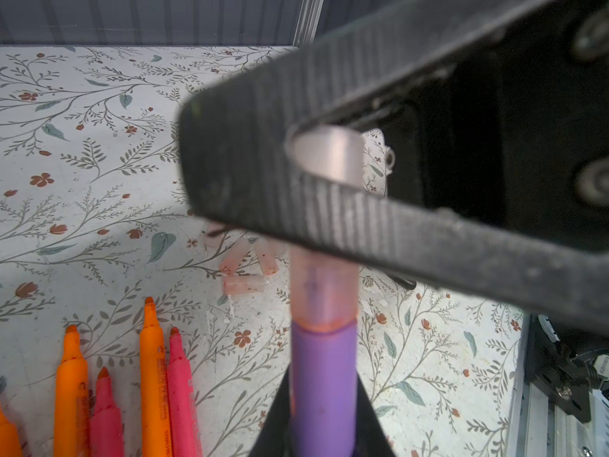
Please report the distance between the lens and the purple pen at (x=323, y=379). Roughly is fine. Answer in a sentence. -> It's roughly 5 centimeters from the lens.
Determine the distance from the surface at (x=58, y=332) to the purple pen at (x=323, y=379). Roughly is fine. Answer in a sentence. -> They're about 23 centimeters apart.
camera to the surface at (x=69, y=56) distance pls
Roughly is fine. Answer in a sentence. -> The camera is 37 centimeters from the surface at (x=69, y=56).
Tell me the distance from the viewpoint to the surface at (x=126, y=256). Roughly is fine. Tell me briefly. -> About 23 centimeters.
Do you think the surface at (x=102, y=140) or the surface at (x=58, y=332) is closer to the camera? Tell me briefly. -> Should be the surface at (x=58, y=332).
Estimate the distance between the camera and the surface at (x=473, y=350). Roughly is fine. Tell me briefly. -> Around 28 centimeters.
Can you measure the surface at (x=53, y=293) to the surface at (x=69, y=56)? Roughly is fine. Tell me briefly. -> About 34 centimeters, straight-line.
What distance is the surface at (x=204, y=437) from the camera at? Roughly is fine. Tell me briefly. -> Roughly 18 centimeters from the viewpoint.
